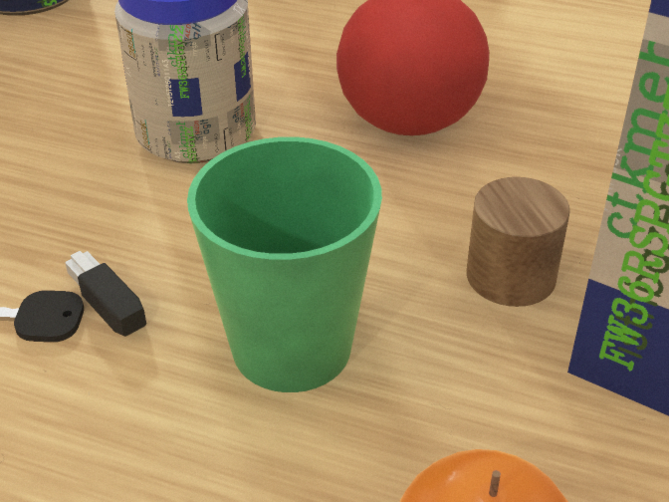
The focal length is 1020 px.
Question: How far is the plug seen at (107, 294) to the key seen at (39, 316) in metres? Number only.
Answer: 0.033

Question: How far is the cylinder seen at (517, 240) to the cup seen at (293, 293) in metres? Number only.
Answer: 0.110

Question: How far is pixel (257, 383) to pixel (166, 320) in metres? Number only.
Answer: 0.056

